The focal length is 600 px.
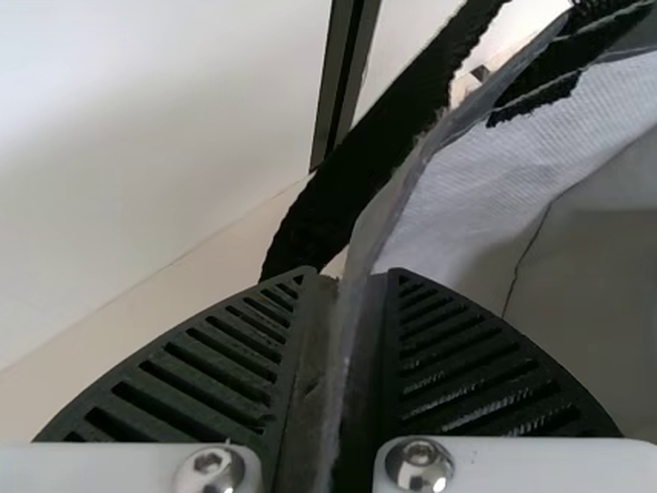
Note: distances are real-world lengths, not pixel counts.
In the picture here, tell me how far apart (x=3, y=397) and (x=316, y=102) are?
0.268 metres

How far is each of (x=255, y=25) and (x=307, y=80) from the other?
75 millimetres

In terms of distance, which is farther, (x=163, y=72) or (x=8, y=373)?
(x=8, y=373)

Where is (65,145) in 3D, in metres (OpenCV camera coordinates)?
(-0.117, -0.046, 0.280)

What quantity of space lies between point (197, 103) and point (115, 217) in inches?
3.30

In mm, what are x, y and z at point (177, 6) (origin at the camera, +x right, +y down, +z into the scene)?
(-64, -102, 259)

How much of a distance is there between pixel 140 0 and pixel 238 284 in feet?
0.743

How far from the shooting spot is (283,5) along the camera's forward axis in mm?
303

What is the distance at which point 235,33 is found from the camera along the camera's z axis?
0.295 m

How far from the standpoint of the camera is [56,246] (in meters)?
0.335

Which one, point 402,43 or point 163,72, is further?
point 402,43

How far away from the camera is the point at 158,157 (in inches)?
13.17

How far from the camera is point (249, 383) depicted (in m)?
0.093

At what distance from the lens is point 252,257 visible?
444mm

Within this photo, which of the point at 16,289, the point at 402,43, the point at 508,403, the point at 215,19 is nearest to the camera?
the point at 508,403

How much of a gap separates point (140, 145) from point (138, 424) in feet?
0.830

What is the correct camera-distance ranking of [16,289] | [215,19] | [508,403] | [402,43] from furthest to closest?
[402,43]
[16,289]
[215,19]
[508,403]

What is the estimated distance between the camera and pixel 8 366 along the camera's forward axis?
39.6 cm

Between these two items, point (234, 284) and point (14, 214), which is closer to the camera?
point (14, 214)

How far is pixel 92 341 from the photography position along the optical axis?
40.7cm

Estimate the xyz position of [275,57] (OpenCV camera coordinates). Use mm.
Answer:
(-29, -104, 333)

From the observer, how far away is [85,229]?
1.118 ft

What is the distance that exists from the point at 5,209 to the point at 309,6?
0.585ft
